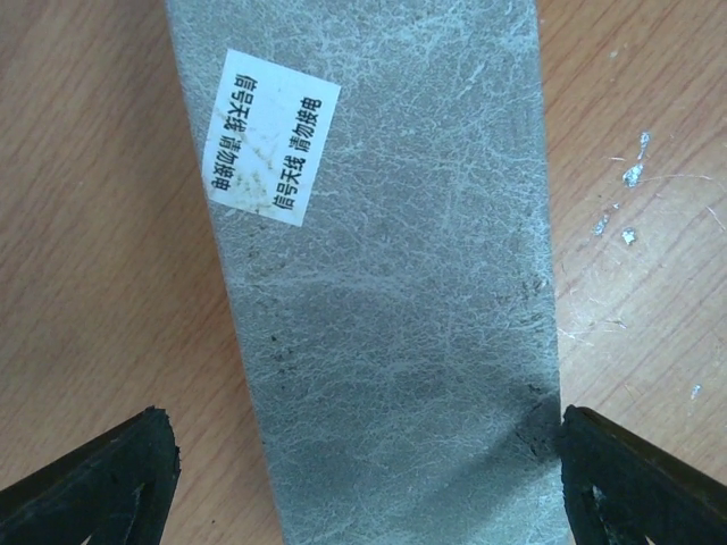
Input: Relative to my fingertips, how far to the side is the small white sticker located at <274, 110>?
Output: left 1.6 cm
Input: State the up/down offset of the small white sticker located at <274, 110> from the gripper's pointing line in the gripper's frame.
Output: up 6.5 cm
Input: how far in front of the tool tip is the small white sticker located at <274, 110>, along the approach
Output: 1.1 cm
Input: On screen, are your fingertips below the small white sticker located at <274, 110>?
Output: yes
